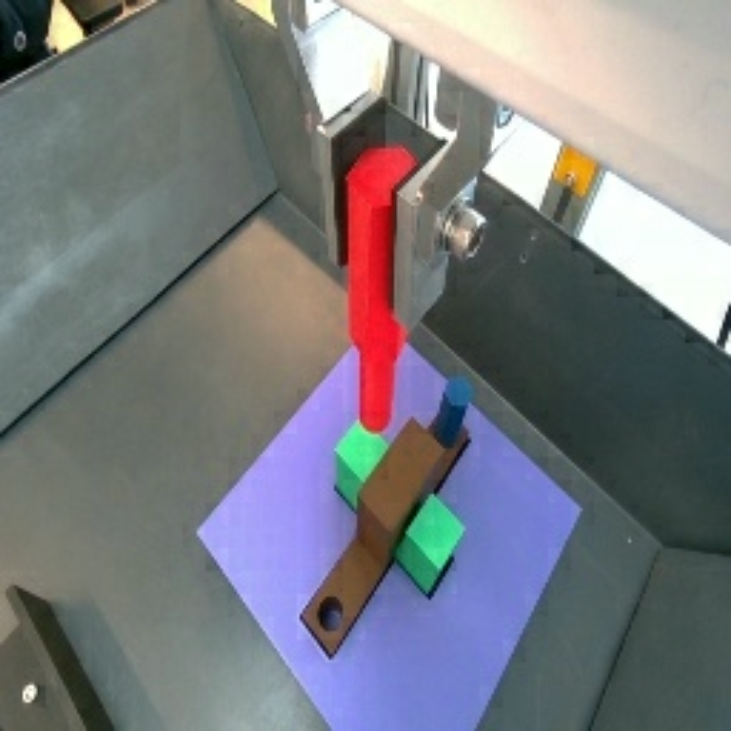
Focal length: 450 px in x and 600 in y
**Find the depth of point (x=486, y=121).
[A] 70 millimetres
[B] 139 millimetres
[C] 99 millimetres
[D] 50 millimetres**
C

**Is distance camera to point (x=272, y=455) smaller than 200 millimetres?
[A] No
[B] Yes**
A

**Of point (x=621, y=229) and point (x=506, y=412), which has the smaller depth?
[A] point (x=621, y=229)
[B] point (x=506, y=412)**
B

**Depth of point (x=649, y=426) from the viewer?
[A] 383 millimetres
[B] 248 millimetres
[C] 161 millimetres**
A

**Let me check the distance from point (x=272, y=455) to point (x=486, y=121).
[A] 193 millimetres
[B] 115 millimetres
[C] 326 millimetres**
C

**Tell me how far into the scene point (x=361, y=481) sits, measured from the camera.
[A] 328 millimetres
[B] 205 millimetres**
A

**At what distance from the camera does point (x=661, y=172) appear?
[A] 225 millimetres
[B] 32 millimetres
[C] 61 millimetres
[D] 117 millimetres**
C

